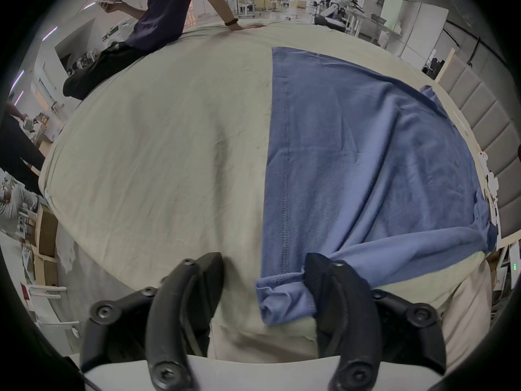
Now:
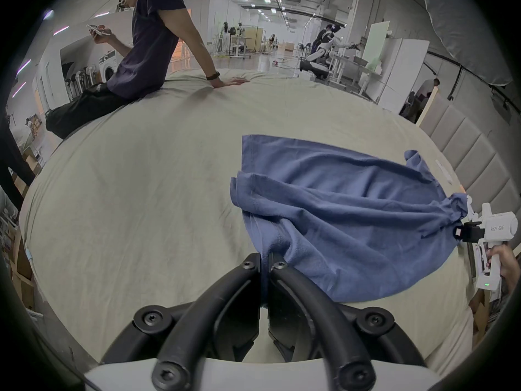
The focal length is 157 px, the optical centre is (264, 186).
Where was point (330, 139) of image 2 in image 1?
[350, 61]
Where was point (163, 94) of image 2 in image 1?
[184, 39]
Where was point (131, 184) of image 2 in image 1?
[169, 86]
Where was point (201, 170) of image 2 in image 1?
[237, 68]
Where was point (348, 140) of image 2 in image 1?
[366, 65]
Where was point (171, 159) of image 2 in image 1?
[207, 67]
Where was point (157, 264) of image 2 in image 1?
[197, 124]
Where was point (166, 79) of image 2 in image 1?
[184, 32]
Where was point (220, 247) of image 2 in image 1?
[262, 106]
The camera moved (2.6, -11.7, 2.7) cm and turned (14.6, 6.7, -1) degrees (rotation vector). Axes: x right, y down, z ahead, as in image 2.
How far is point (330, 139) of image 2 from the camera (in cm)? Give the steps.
Match in image 1: (350, 61)
Lens distortion: too large to triangulate
Depth: about 33.6 cm
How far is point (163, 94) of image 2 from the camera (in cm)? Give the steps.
Match in image 1: (184, 39)
Lens distortion: too large to triangulate
Depth: about 43.7 cm
